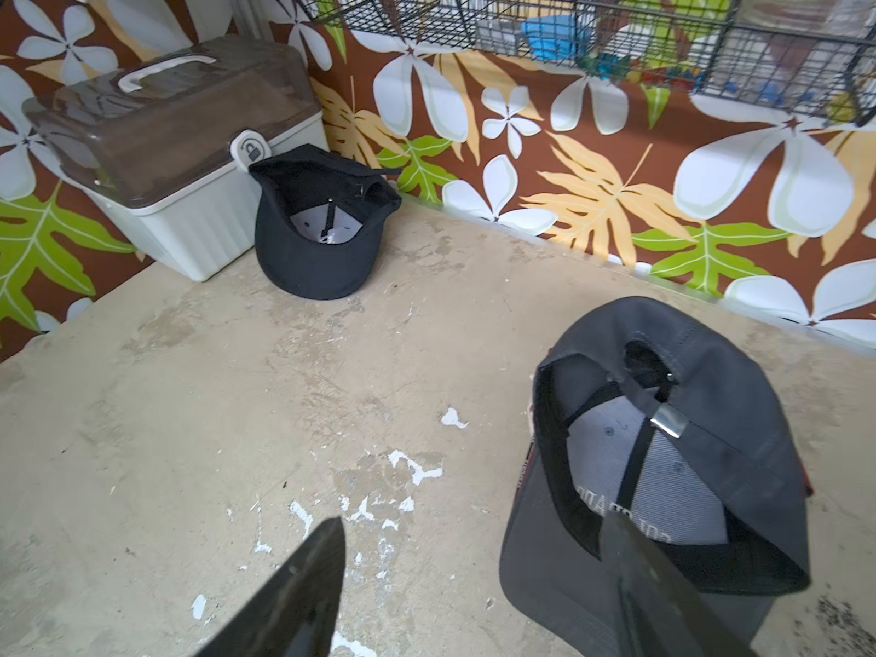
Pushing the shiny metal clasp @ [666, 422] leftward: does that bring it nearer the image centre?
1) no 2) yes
2)
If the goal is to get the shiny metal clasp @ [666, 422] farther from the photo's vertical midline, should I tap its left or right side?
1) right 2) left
2)
